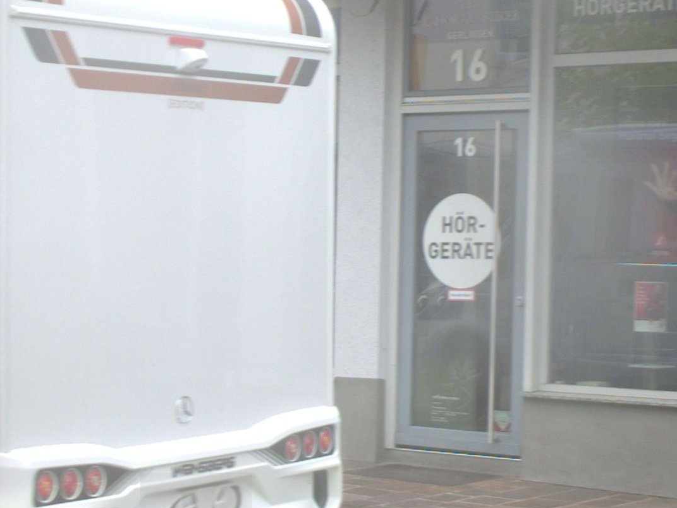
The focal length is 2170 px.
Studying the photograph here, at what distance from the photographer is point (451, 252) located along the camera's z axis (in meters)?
13.9

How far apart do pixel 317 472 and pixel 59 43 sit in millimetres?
2123

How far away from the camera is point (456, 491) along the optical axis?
511 inches

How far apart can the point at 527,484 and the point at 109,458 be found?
238 inches

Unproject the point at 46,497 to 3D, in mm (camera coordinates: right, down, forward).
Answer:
(-990, 820, 7322)

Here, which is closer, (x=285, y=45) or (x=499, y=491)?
(x=285, y=45)

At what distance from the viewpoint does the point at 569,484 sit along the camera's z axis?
42.9ft

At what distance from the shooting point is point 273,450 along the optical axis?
8.30 meters

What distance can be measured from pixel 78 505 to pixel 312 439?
1427mm

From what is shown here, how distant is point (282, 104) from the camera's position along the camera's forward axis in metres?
8.38

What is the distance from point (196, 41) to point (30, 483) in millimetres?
1706

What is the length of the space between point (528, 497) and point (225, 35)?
5411mm

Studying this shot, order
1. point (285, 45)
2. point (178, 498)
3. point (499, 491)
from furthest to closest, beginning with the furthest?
point (499, 491) > point (285, 45) > point (178, 498)

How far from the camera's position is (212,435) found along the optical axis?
313 inches

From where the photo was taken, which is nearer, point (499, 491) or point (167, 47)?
point (167, 47)

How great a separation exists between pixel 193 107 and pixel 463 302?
274 inches

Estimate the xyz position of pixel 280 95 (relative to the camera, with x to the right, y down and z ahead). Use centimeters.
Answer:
(-22, -61, 836)

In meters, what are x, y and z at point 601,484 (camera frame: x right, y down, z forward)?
(1.57, 1.37, 12.95)

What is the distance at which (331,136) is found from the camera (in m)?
8.68

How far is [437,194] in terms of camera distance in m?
14.0

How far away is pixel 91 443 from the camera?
7389 mm

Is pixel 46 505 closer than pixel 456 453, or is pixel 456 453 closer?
pixel 46 505

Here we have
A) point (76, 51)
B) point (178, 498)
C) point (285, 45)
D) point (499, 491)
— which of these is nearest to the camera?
point (76, 51)
